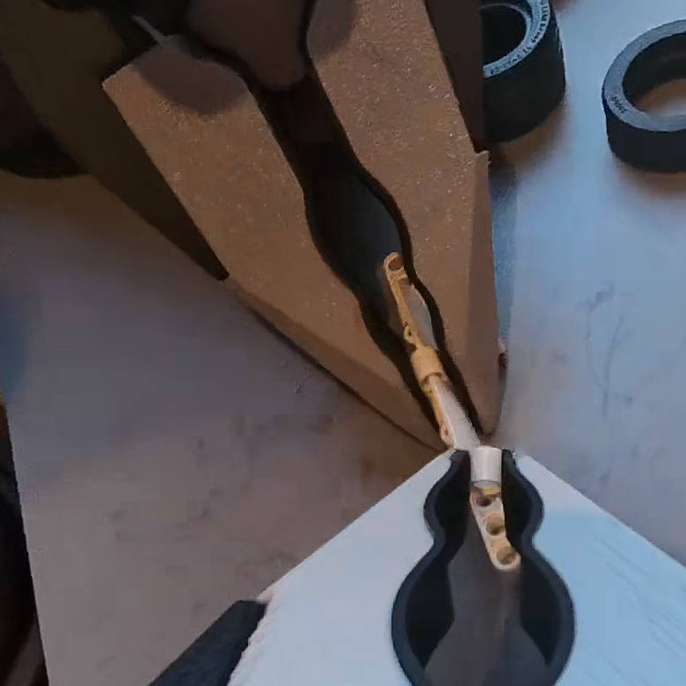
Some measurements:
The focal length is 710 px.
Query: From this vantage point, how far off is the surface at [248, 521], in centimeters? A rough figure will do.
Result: approximately 20 cm
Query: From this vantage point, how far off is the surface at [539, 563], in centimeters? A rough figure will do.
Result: approximately 9 cm
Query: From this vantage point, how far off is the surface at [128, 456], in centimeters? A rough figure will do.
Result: approximately 23 cm
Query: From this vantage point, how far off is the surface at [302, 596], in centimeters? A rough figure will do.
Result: approximately 9 cm
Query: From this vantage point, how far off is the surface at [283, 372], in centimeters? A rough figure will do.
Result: approximately 23 cm
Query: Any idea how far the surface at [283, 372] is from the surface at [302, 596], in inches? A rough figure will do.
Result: approximately 5 in
